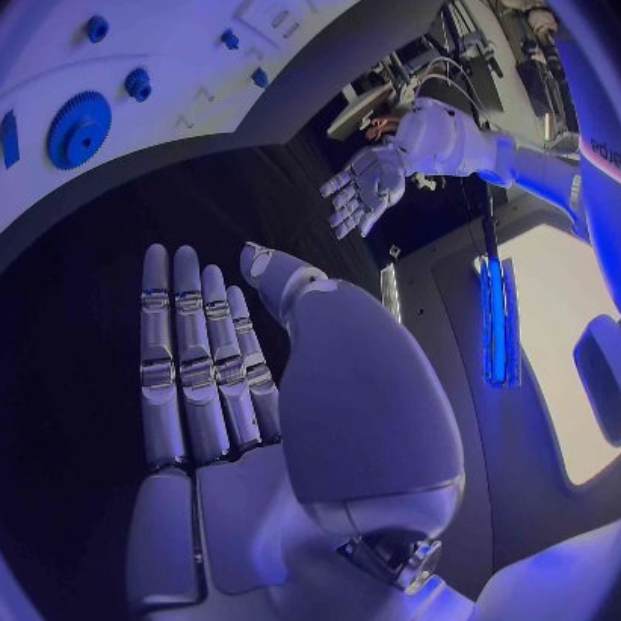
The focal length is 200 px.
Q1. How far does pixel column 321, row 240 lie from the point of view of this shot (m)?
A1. ~1.54 m

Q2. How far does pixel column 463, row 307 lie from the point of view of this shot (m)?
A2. ~1.72 m

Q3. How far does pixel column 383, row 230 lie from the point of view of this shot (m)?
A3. ~3.13 m

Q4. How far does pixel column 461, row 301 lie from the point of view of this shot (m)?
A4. ~1.77 m

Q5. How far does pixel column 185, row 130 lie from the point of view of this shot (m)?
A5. ~0.22 m

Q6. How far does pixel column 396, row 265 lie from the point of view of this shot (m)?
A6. ~3.05 m

